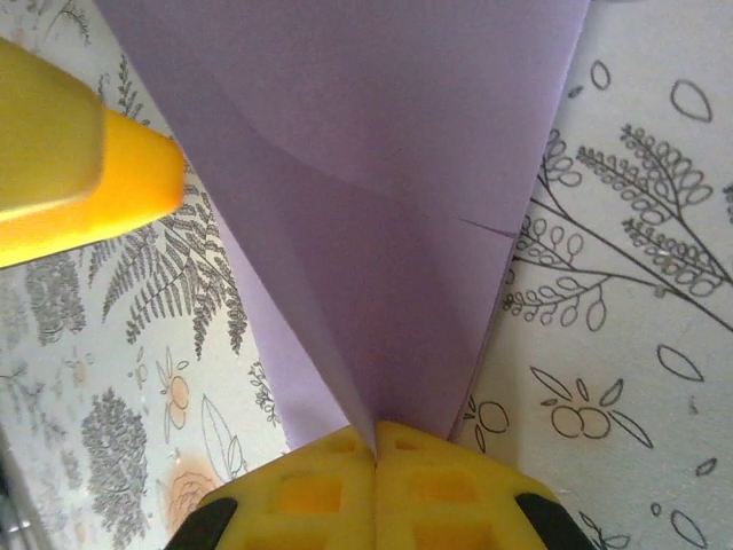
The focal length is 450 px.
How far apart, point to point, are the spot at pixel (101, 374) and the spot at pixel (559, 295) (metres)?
0.18
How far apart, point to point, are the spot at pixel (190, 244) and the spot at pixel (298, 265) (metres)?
0.06
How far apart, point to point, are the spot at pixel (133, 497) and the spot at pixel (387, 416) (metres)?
0.13
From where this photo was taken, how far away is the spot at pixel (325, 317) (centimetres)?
9
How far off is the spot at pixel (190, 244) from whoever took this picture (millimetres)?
138
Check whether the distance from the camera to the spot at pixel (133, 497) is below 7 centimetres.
No.
